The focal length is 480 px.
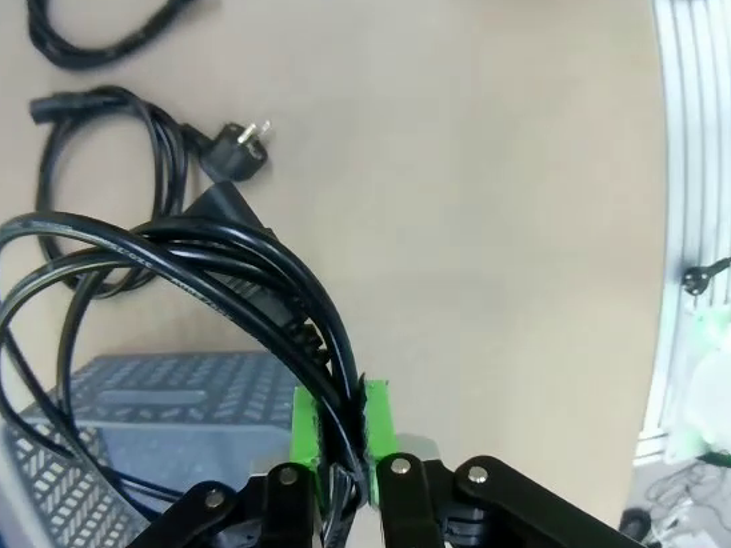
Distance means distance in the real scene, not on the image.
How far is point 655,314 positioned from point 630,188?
114mm

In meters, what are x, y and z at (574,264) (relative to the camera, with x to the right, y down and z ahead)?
(0.165, -0.009, 0.359)

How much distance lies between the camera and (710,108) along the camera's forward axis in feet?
1.517

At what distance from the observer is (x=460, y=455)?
40.0 centimetres

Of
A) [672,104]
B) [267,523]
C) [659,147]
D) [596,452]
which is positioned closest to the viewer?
[267,523]

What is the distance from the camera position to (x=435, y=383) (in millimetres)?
381

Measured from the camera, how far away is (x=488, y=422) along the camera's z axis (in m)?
0.392

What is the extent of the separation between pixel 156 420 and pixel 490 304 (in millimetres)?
252

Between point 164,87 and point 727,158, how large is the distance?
624 mm

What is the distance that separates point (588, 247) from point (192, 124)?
0.315m

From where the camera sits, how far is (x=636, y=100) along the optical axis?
1.070 feet

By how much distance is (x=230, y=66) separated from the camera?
0.317 metres

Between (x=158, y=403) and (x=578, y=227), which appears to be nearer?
(x=158, y=403)

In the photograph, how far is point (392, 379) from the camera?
0.380 metres

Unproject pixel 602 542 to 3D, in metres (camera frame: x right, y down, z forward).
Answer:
(0.047, 0.052, 0.077)

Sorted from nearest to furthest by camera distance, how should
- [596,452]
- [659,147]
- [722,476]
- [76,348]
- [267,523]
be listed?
[267,523]
[659,147]
[76,348]
[596,452]
[722,476]

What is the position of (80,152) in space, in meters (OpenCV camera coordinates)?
(-0.223, -0.098, 0.327)

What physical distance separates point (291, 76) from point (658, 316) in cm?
35.9

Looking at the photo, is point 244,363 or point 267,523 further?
point 244,363

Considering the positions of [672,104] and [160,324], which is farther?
[672,104]

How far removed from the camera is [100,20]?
11.87 inches

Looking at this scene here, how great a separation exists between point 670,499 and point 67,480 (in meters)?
1.907

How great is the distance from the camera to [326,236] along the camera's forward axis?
0.350m
